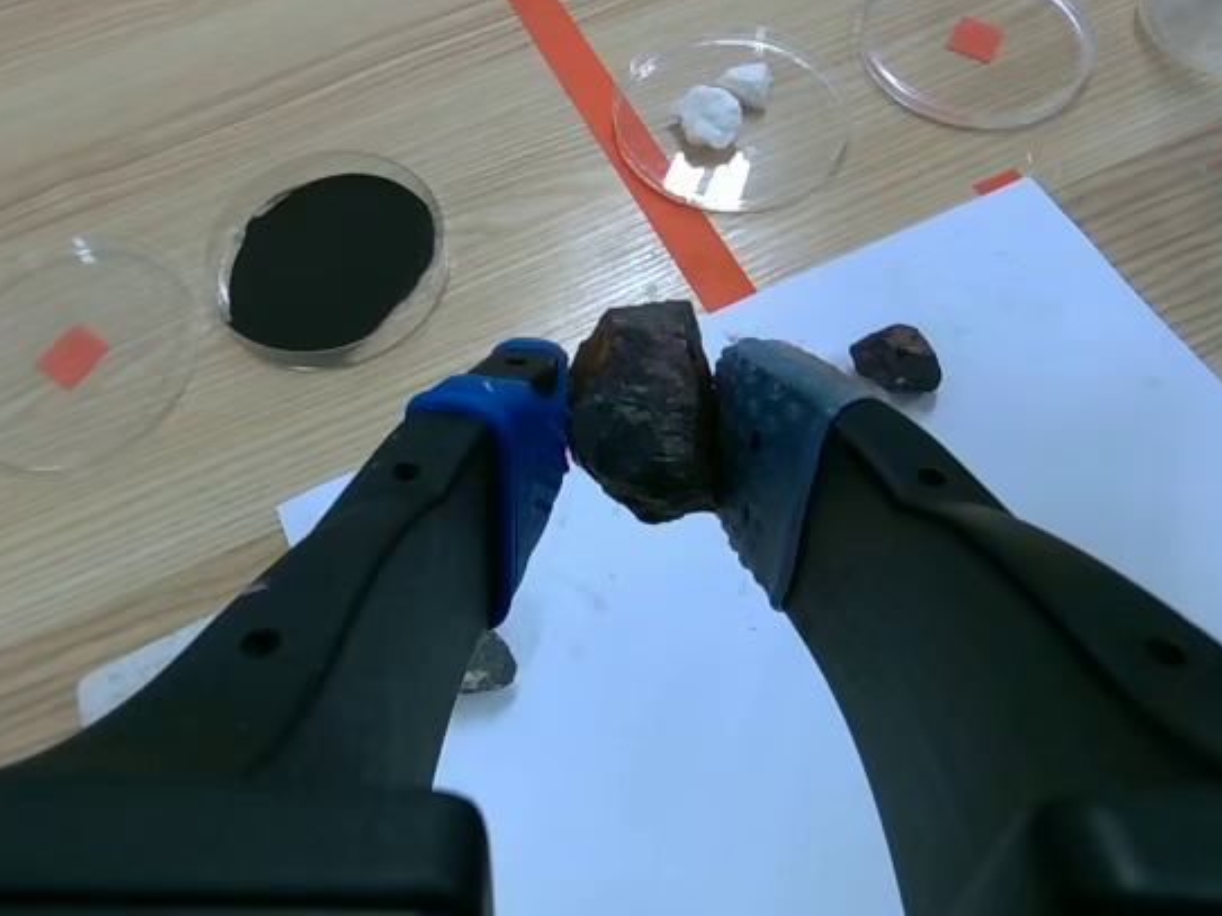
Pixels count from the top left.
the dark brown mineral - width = 2.3 cm
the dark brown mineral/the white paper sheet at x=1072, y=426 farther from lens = the white paper sheet
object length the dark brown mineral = 3.4 cm
